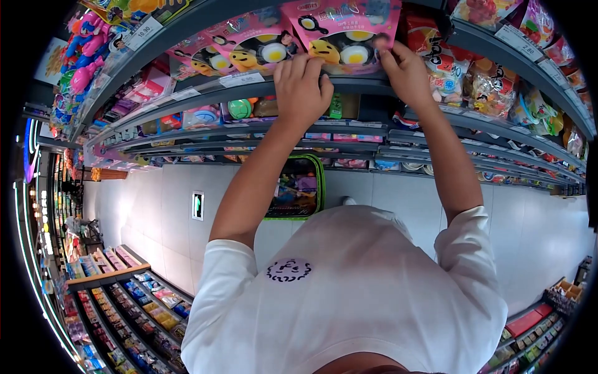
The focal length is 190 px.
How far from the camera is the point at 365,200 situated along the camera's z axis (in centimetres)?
134.3

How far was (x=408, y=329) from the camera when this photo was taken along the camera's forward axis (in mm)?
140

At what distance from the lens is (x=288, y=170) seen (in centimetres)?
142.7

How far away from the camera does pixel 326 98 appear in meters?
0.302

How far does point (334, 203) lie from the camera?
1.417m

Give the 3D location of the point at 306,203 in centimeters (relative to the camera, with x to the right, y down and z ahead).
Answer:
(-1.0, 12.8, 130.9)

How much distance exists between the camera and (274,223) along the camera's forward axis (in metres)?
0.996

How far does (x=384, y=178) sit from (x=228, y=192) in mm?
1179

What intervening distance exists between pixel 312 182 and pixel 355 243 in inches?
40.52

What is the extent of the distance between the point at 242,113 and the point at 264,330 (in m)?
0.605

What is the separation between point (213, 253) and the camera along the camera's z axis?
0.859 feet

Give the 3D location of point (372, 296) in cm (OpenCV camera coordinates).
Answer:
(7.6, 13.3, 19.0)

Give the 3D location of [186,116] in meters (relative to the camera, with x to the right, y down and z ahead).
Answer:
(-0.528, -0.295, 0.672)

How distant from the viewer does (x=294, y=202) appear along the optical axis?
4.323ft

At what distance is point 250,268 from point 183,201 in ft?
5.967

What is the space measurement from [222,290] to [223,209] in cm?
14.0

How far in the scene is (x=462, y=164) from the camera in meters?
0.236
